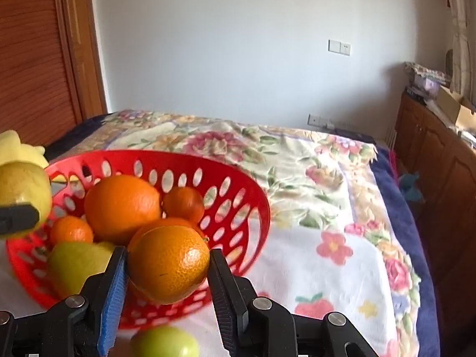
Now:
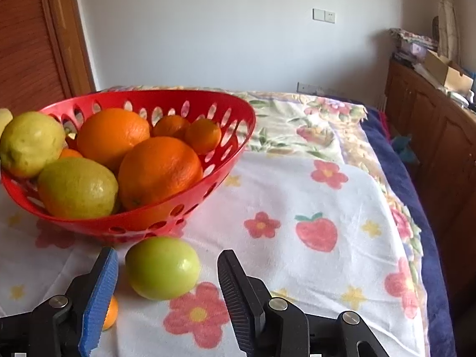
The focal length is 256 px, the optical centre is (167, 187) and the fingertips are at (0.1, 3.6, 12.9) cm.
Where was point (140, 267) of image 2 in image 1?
[142, 350]
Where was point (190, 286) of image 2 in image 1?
out of view
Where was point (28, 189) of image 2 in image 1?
[33, 259]
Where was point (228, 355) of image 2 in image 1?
out of view
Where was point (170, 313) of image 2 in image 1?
out of view
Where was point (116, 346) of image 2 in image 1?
out of view
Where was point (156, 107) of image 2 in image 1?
[167, 170]
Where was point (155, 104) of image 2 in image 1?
[167, 166]
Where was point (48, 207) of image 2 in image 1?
[54, 284]
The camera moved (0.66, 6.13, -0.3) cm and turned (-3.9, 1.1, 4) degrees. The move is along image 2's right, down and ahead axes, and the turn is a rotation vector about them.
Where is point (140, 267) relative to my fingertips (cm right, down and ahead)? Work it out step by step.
Same point in image 1: (142, 350)
Lens distortion: too large to triangulate
Estimated depth ≈ 17.5 cm
Right of the camera ≈ -1.9 cm
Down from the camera ≈ 5.7 cm
Offset = (right, down, depth) - fingertips = (-1.9, 5.7, 17.5) - (0.1, 3.6, 12.9) = (-2.0, 2.1, 4.6) cm
Is that point where the fingertips would close? no
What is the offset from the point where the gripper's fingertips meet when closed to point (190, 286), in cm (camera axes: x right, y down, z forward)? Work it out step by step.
Same point in image 1: out of view, so can't triangulate
Estimated depth ≈ 17.8 cm
Right of the camera ≈ 1.7 cm
Down from the camera ≈ 7.3 cm
Offset = (right, down, depth) - fingertips = (1.7, 7.3, 17.8) - (0.1, 3.6, 12.9) = (1.6, 3.7, 4.9) cm
Is that point where the fingertips would close? no
